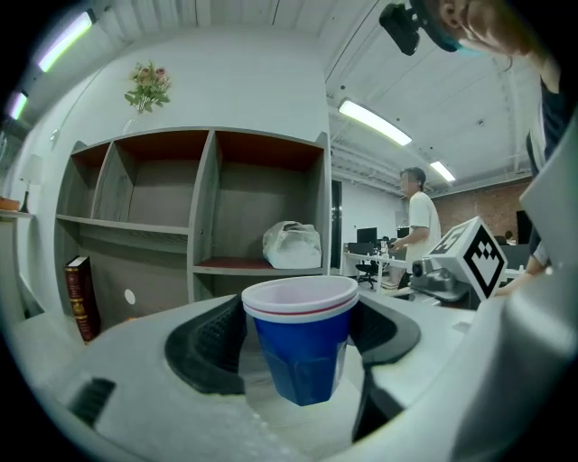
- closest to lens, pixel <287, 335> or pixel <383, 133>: Pixel <287, 335>
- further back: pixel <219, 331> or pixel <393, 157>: Pixel <393, 157>
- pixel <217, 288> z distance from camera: 33.2 cm
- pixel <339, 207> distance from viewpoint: 348.0 cm
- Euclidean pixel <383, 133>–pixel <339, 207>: 221.9 cm
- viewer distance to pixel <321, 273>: 27.0 cm
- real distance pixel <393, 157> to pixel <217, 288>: 364.2 cm
